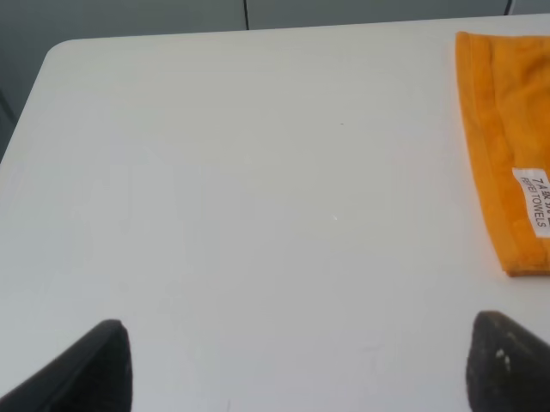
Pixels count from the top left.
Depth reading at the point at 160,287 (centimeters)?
43

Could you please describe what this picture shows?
A mostly bare white table with an orange towel with a white label at its right edge, and two dark gripper fingers at the bottom corners.

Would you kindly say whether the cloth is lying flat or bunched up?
Lying flat

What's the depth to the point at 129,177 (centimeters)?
50

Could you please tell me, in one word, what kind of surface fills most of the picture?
Tabletop

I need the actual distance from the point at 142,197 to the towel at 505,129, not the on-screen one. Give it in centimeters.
36

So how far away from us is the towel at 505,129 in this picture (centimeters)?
52

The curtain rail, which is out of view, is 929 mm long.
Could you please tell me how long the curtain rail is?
The curtain rail is 929 mm long.

